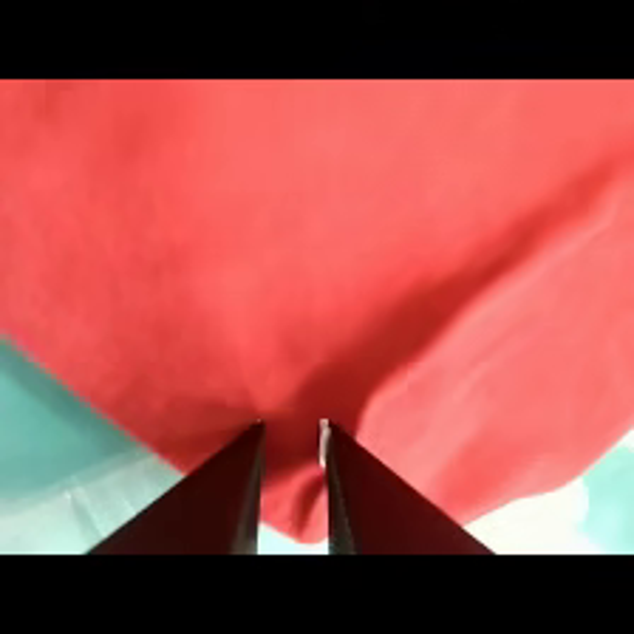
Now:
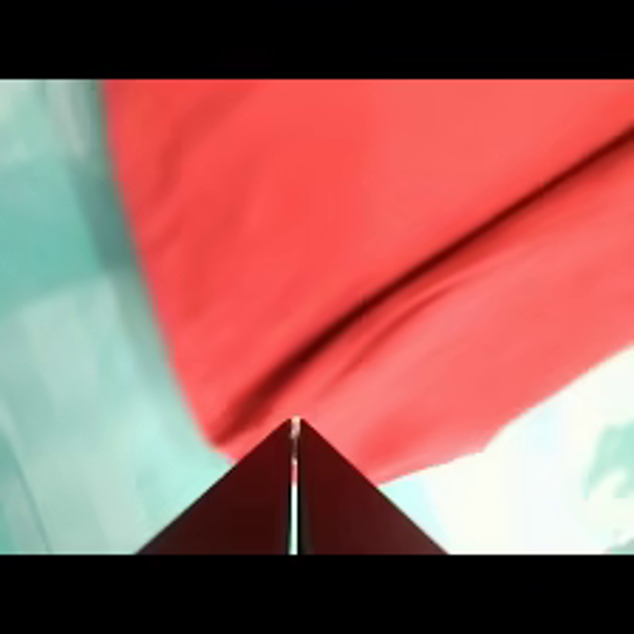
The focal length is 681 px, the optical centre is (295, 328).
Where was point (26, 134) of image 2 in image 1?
out of view
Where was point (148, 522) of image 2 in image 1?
out of view
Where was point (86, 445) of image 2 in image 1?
out of view
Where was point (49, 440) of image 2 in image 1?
out of view
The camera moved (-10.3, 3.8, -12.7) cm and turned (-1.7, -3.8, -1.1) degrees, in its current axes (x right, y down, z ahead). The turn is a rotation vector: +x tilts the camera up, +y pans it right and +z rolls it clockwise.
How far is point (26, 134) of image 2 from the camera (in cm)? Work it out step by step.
Match in image 1: out of view, so can't triangulate
Estimated depth ≈ 19.6 cm
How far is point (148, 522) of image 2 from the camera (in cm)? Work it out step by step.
Match in image 1: out of view, so can't triangulate
Estimated depth ≈ 27.4 cm
